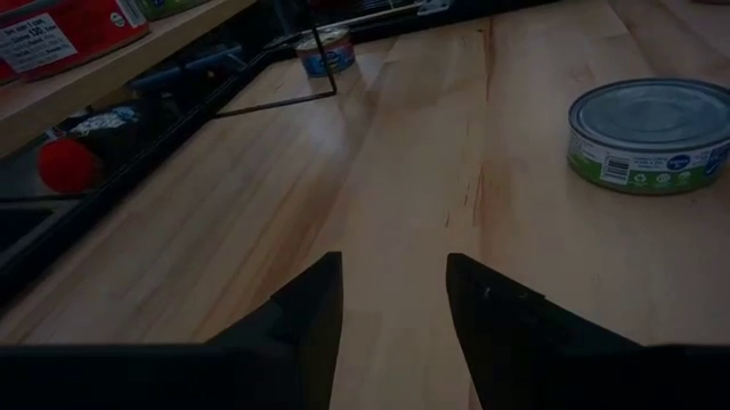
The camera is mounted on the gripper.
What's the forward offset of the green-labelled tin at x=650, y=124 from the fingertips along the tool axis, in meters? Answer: 0.117 meters
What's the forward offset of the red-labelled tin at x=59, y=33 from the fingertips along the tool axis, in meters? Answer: 0.126 meters
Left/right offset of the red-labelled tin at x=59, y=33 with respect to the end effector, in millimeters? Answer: left: 180 millimeters
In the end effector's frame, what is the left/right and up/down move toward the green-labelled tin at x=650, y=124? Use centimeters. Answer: right: 15.2 centimeters, then up: 2.9 centimeters
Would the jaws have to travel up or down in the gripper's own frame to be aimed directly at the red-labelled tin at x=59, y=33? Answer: up
